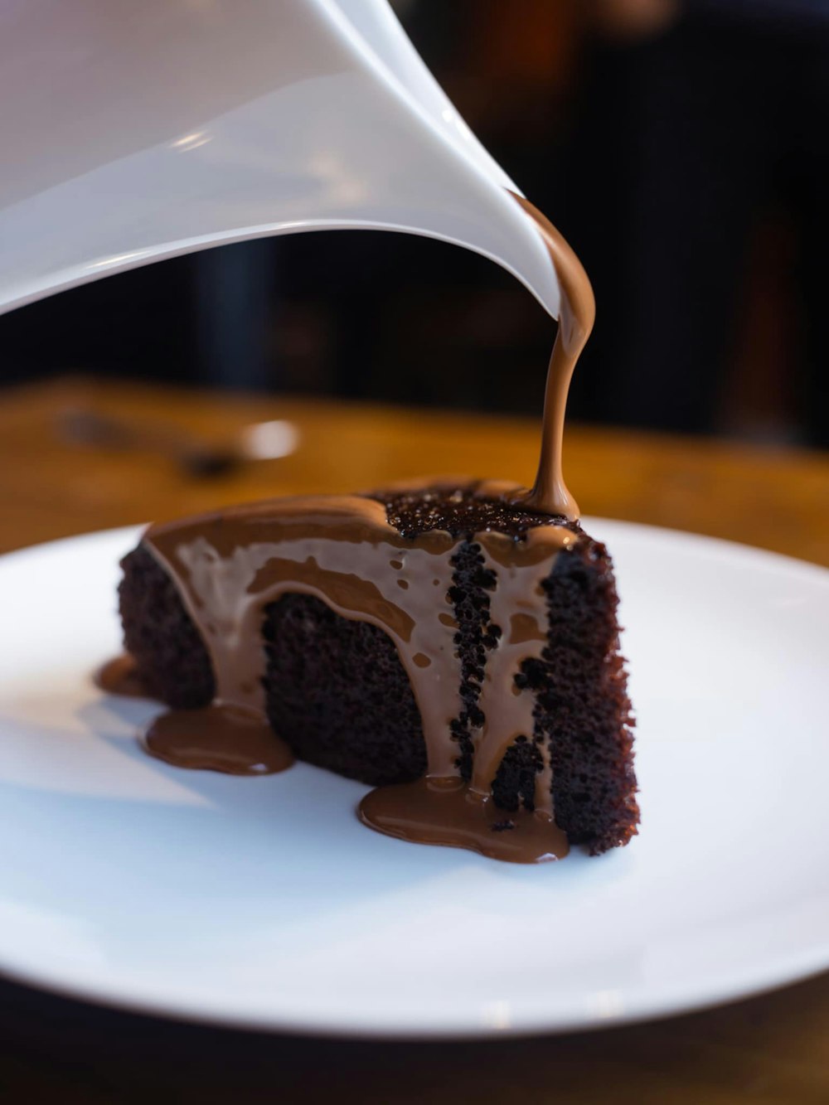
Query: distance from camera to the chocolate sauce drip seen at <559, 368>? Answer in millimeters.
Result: I'd say 366 millimeters.
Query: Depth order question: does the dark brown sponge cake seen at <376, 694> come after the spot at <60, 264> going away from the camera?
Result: yes
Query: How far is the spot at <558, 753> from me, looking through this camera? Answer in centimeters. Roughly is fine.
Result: Its depth is about 37 centimeters.
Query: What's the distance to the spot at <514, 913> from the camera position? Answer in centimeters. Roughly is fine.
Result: 32 centimeters.
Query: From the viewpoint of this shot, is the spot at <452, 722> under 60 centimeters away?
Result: yes
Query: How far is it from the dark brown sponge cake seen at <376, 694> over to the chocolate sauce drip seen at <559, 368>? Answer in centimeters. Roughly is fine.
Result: The distance is about 8 centimeters.
